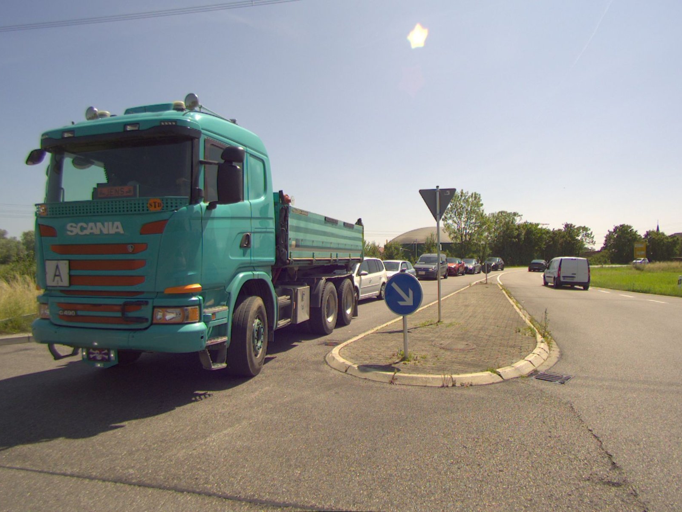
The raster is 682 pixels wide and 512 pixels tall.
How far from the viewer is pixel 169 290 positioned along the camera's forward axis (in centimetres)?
455

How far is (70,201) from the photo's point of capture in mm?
4791

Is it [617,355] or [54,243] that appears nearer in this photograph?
[54,243]

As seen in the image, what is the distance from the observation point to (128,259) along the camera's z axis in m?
4.61

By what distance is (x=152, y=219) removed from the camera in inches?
179

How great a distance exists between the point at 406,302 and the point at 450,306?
6452 mm

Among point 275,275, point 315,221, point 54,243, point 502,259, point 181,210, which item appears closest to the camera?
point 181,210

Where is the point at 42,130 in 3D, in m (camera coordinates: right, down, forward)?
(-3.51, -1.41, 4.93)

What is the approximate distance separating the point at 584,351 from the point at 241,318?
5631 millimetres

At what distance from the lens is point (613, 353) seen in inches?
271

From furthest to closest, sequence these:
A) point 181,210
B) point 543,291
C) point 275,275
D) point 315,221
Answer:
point 543,291, point 315,221, point 275,275, point 181,210

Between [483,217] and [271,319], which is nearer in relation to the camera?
[271,319]

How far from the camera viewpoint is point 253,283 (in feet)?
20.9

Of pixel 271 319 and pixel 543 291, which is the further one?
pixel 543 291

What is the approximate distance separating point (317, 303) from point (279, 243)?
6.42 ft

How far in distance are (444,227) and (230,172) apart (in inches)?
2285

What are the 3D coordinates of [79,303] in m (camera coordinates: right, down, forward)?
(-3.00, 0.52, 4.79)

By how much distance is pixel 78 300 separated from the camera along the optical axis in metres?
4.81

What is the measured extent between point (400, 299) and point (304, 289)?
7.28 ft

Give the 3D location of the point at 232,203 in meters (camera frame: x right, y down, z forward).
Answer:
(-1.38, -0.64, 5.35)

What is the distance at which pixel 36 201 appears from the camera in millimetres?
4995

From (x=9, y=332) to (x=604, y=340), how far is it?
11.7 metres

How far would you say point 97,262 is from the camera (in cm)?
472
